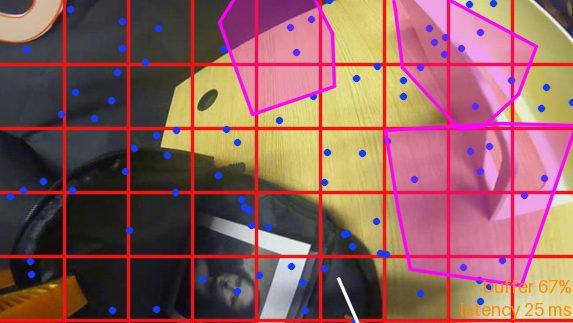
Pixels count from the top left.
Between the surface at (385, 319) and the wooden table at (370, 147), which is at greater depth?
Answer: wooden table at (370, 147)
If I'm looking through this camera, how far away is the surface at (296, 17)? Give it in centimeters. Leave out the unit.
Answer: 52.5
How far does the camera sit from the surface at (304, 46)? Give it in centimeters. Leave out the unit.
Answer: 46.3
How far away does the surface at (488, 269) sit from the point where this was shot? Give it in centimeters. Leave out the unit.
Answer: 18.4
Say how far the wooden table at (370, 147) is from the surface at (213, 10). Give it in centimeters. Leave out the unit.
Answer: 41.8
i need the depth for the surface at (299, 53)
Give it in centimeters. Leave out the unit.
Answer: 46.0
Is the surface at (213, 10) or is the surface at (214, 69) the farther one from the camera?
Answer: surface at (214, 69)
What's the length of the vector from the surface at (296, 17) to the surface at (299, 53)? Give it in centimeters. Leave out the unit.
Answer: 14.5
